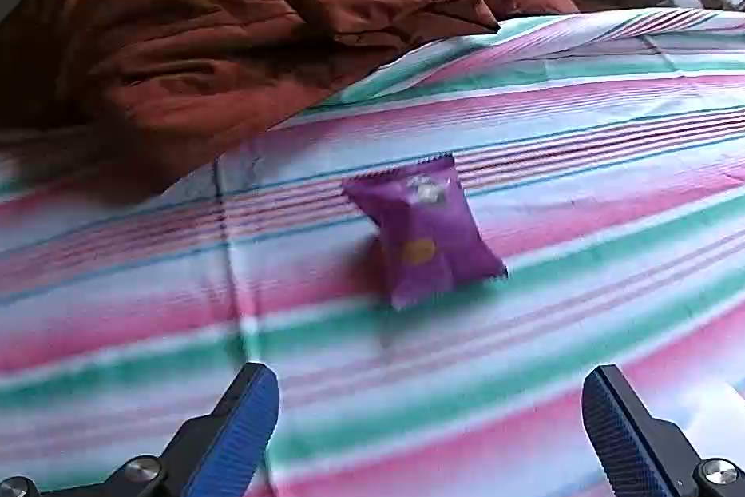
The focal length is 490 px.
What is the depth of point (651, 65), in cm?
35.3
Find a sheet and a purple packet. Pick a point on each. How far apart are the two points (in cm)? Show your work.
Sheet: pixel (671, 158), depth ≈ 29.4 cm
Purple packet: pixel (428, 238), depth ≈ 20.6 cm
Gap across the image ≈ 17.0 cm
Depth gap = 29.4 − 20.6 = 8.8 cm
Straight-line distance = √(gap across the image² + depth gap²) = √(17.0² + 8.8²) = 19.1 cm
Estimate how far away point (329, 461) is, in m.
0.169
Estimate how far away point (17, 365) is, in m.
0.164
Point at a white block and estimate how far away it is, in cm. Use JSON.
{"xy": [735, 426], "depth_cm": 18.3}
